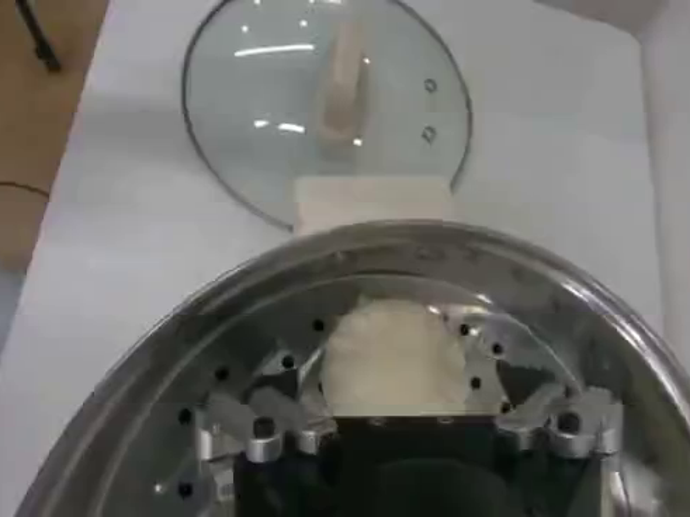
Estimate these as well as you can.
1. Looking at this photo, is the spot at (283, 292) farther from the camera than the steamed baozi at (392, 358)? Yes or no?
Yes.
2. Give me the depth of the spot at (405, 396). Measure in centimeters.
20.2 centimeters.
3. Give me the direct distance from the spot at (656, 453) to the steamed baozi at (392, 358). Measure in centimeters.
13.8 centimeters.
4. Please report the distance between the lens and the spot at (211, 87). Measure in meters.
0.460 meters.
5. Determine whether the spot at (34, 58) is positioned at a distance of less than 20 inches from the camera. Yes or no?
No.
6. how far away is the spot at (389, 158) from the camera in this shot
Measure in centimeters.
44.7 centimeters.
